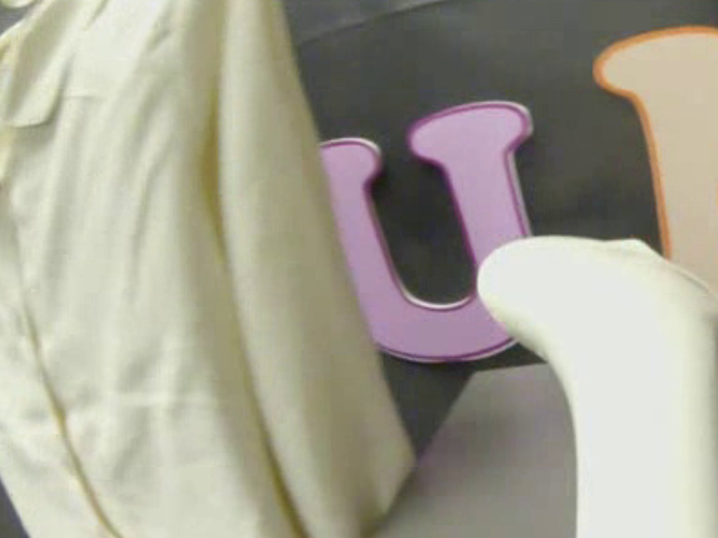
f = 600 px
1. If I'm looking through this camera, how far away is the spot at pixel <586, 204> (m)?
0.530
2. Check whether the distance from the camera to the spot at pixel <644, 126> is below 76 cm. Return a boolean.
True
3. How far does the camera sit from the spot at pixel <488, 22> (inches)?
20.9
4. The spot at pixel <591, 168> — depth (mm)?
519
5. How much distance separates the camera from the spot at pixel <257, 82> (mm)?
282
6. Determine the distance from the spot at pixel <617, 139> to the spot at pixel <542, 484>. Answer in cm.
36.9
